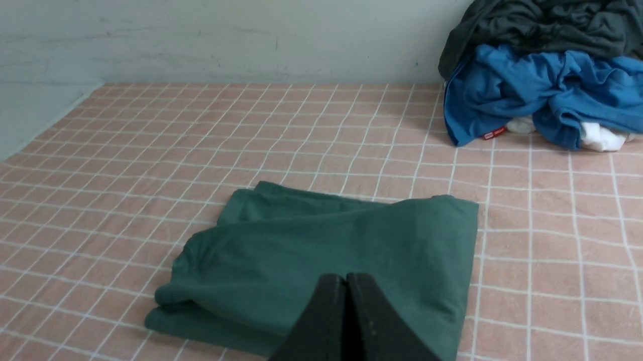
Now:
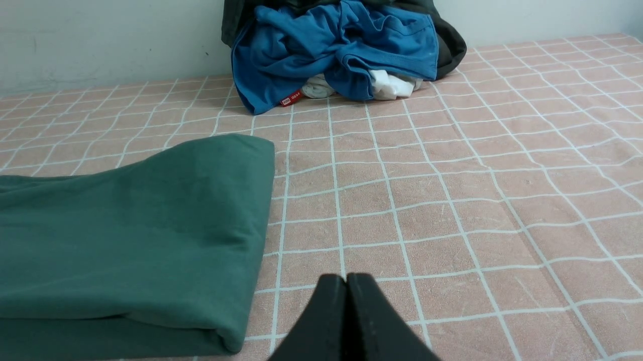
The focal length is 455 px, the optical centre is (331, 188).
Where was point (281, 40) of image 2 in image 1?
[497, 85]
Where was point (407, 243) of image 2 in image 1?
[590, 340]
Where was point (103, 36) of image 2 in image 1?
[331, 44]
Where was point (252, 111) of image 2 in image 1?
[455, 143]
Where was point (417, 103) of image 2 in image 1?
[625, 160]
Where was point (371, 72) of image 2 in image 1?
[583, 125]
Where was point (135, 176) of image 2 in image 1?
[368, 226]
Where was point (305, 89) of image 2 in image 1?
[509, 125]
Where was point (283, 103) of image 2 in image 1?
[485, 137]
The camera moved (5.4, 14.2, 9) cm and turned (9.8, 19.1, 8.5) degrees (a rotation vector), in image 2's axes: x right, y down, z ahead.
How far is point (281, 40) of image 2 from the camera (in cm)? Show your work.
Match in image 1: (497, 85)
Lens distortion: small
Corrected for the turn = (497, 85) rotated by (-9.8, -19.1, -8.5) degrees = (327, 158)
Disparity in y = 158 − 40 = 118 px
Pixels from centre = 158 − 188 = -30 px
Depth = (focal length × move down − pixels from centre × move ahead) ÷ disparity = (455 × 14.2 − (-30) × 9) ÷ 118 = (6461 − (-270)) ÷ 118 = 6731 ÷ 118 = 57.0 cm
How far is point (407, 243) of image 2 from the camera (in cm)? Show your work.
Match in image 1: (590, 340)
Lens distortion: small
Corrected for the turn = (590, 340) rotated by (-9.8, -19.1, -8.5) degrees = (448, 379)
Disparity in y = 379 − 243 = 136 px
Pixels from centre = 379 − 188 = 191 px
Depth = (focal length × move down − pixels from centre × move ahead) ÷ disparity = (455 × 14.2 − 191 × 9) ÷ 136 = (6461 − 1719) ÷ 136 = 4742 ÷ 136 = 34.9 cm
